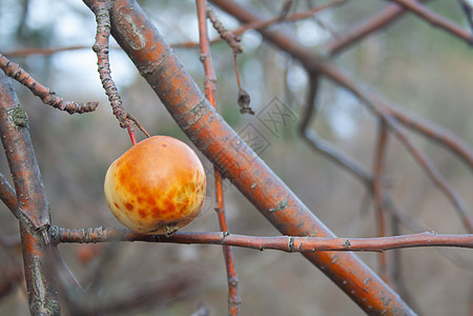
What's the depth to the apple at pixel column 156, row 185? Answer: 11.9 in or so.
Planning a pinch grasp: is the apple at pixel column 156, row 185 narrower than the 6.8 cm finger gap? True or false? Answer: True
